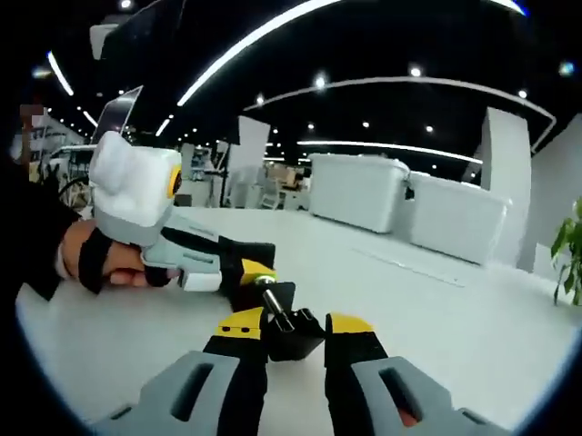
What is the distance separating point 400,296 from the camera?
0.224m

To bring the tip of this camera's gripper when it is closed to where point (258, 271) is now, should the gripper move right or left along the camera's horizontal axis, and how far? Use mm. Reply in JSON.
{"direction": "left", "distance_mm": 48}

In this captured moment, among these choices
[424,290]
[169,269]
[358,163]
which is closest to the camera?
[169,269]

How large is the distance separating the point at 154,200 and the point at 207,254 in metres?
0.066

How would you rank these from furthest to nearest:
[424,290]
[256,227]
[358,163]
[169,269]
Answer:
[358,163], [256,227], [424,290], [169,269]

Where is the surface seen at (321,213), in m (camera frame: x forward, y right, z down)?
(0.854, 0.100, -0.024)

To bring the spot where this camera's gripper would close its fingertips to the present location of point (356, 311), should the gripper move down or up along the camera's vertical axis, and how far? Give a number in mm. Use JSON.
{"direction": "down", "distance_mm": 46}

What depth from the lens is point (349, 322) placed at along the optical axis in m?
0.087

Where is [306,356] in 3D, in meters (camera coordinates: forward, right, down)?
(0.107, 0.005, 0.095)

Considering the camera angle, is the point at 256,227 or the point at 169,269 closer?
the point at 169,269

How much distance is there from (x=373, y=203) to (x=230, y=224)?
1.669 feet

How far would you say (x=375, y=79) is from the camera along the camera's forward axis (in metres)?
2.168

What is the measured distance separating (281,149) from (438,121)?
4059 mm

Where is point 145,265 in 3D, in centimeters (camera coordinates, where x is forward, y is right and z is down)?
(11.0, -11.8, 3.7)

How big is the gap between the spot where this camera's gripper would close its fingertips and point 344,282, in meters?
0.141

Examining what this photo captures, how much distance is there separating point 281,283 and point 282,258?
6.46 inches

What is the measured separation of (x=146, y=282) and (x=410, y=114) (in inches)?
174.26

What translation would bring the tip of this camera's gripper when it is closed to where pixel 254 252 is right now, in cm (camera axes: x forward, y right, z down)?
(5.7, -5.6, -2.2)

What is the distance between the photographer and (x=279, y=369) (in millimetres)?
99

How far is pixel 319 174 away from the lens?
2.704ft

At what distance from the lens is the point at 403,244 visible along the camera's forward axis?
1.854ft

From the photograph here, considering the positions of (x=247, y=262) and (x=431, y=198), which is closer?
(x=247, y=262)

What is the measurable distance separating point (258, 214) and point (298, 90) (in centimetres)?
343.8

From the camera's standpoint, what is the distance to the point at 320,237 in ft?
1.618

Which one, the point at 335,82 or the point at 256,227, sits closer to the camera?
the point at 256,227

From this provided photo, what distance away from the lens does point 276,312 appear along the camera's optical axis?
11.2 cm

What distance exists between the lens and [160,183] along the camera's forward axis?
0.105 m
